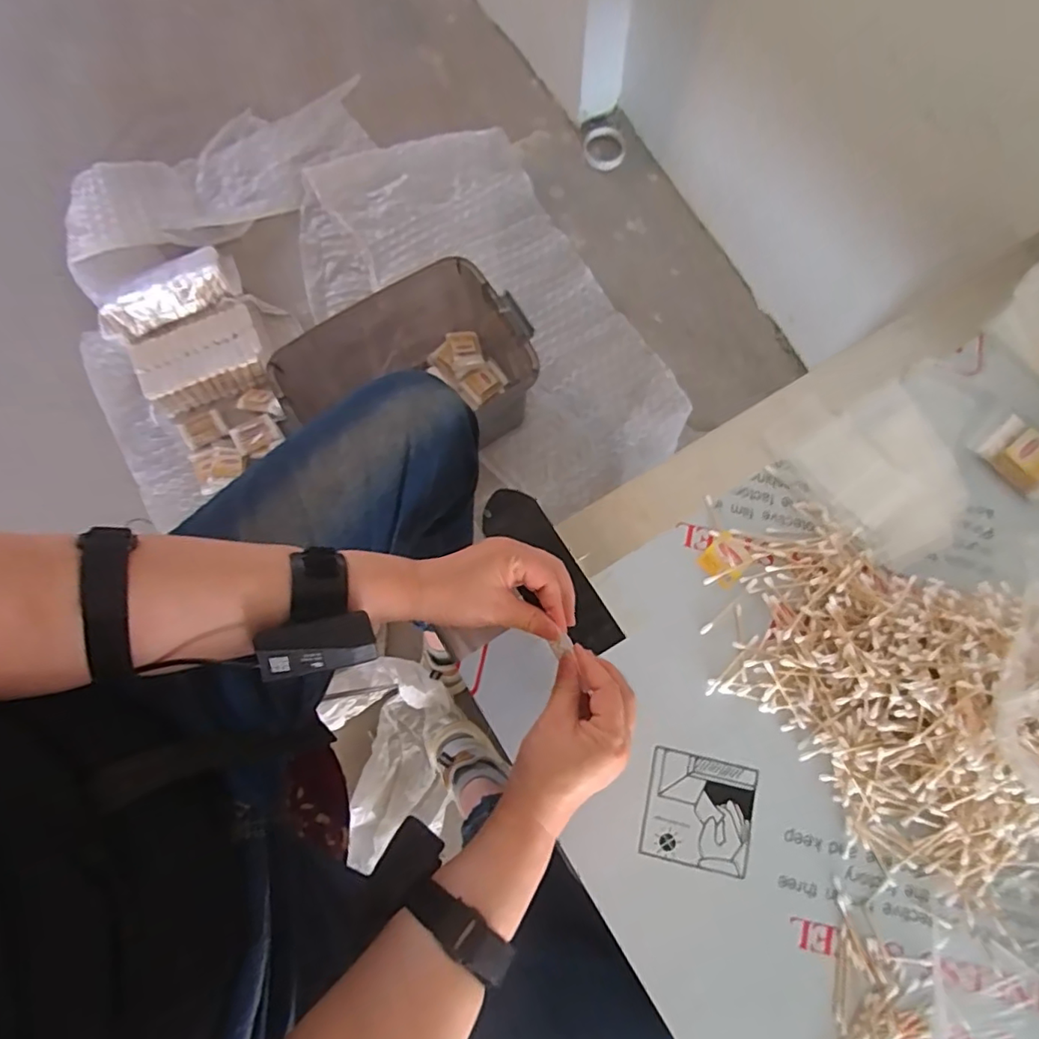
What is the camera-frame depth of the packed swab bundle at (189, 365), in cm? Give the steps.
Edge pixels: (140, 388), (264, 337)
Physical span parallel to the image plane ≈ 23.9 cm
Span in the image = √((264 − 140)² + (388 − 337)²) = 134 px
Focal length ≈ 570 px
Distance = focal length × physical span / span in the image = 570 × 23.9 / 134 = 101.7 cm
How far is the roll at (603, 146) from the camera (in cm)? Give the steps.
Edge pixels: (603, 124), (603, 173)
Physical span parallel to the image plane ≈ 10.0 cm
Span in the image = 173 − 124 = 49 px
Distance = focal length × physical span / span in the image = 570 × 10.0 / 49 = 116.3 cm
